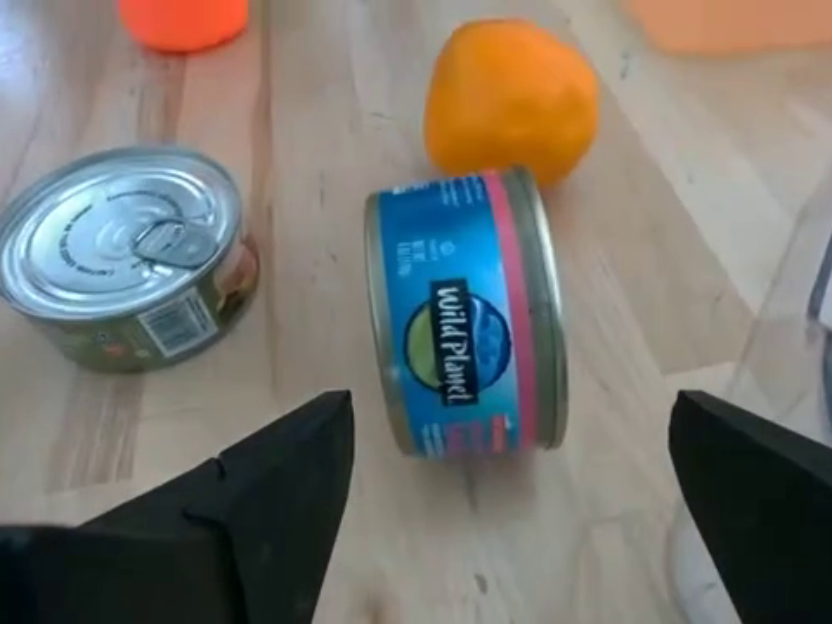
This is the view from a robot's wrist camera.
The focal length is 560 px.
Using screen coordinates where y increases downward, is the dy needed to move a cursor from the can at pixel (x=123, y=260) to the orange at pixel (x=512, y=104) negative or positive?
negative
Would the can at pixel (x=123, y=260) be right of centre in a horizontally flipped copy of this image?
yes
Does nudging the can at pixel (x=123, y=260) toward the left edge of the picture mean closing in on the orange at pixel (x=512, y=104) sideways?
no
